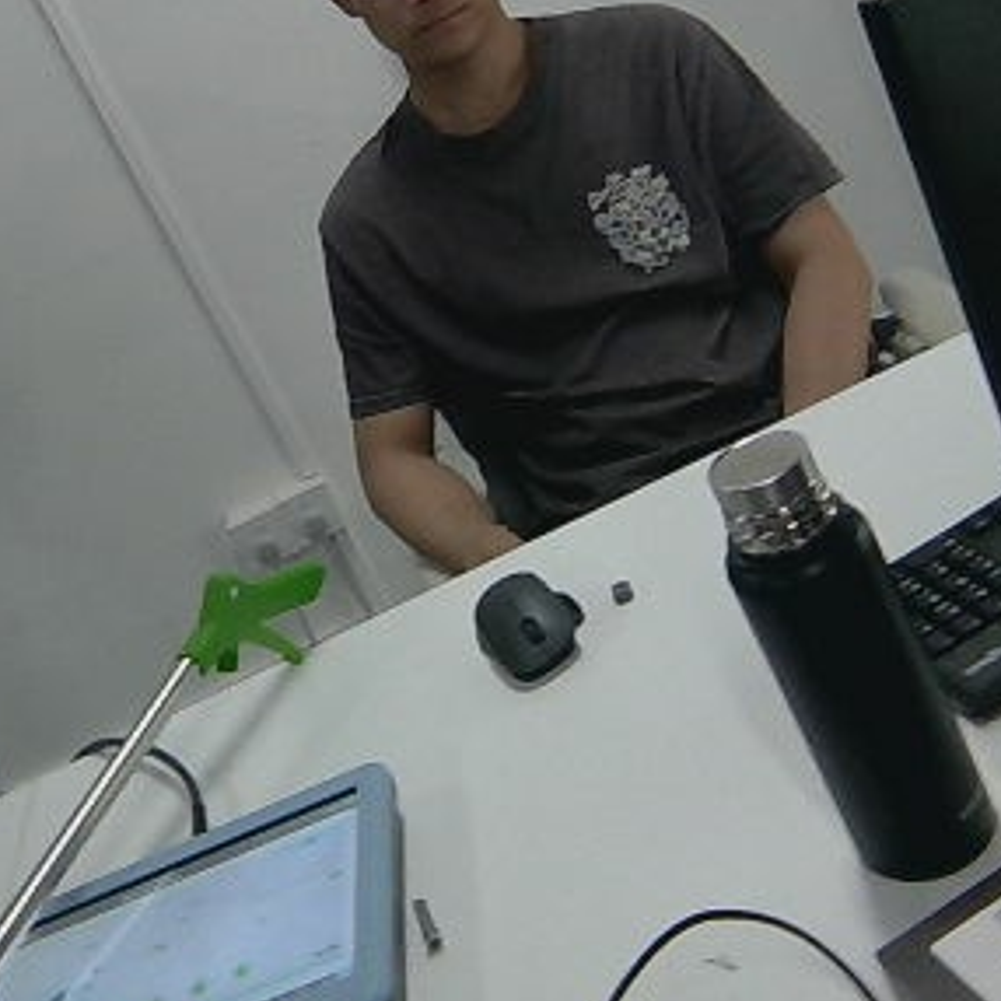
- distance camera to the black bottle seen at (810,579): 733 millimetres
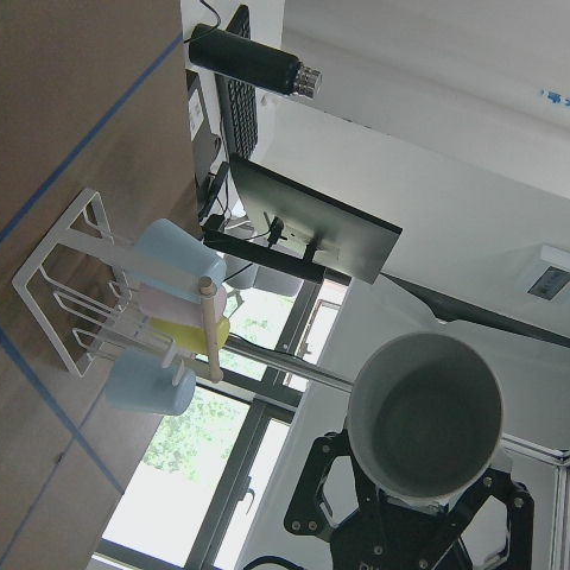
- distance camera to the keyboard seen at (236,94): 1193 millimetres
